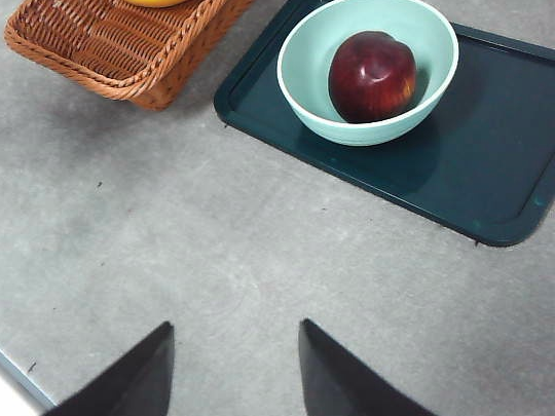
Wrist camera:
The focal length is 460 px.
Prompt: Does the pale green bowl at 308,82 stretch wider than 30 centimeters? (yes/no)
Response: No.

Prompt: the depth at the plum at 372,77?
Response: Around 31.4 centimeters.

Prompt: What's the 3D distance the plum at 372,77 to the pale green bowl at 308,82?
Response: Around 6.2 centimeters.

